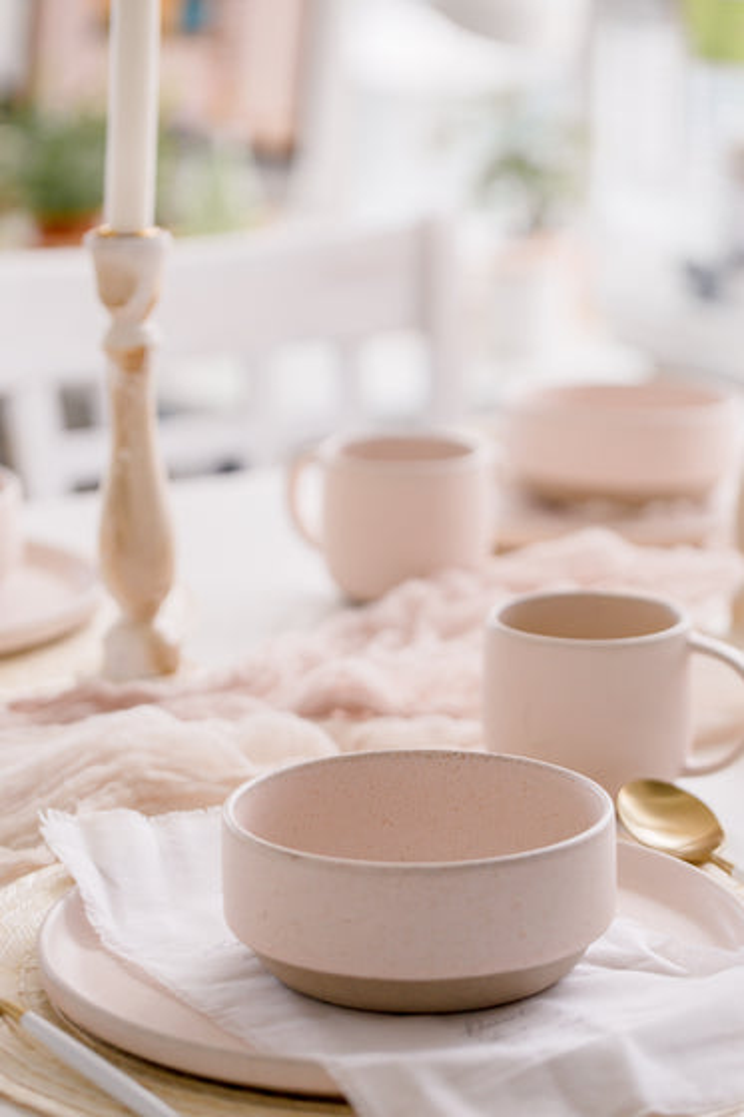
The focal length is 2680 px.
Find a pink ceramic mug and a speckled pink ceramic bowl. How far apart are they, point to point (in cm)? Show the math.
Pink ceramic mug: pixel (397, 507), depth ≈ 151.8 cm
Speckled pink ceramic bowl: pixel (419, 878), depth ≈ 97.8 cm
Difference across the image ≈ 14.6 cm
Depth difference = 151.8 - 97.8 = 54.0 cm
Total distance = √(difference across the image² + depth difference²) = √(14.6² + 54.0²) = 55.9 cm
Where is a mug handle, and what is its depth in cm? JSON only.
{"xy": [296, 493], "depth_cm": 161.9}
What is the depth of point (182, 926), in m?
1.066
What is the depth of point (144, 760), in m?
1.224
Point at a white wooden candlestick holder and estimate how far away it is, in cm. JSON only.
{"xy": [134, 459], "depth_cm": 139.7}
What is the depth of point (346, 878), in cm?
98.2
